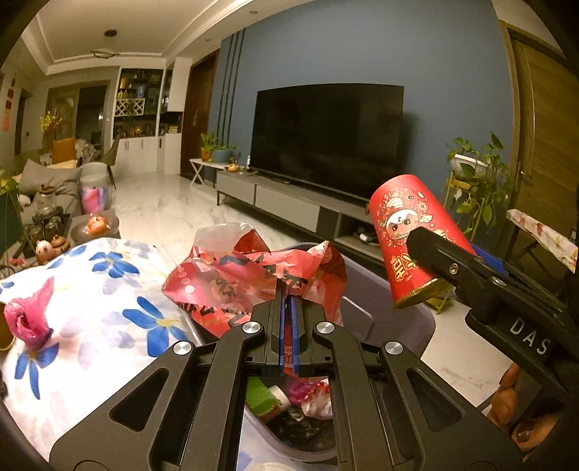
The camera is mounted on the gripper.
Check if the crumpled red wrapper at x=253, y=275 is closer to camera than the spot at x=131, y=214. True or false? true
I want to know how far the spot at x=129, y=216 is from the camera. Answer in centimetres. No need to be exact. 182
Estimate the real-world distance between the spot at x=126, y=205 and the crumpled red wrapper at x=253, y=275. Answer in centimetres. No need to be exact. 278
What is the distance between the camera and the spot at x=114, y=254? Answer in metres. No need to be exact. 0.30
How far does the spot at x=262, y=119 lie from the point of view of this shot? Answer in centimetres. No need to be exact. 193
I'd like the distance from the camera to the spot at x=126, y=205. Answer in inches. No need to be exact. 83
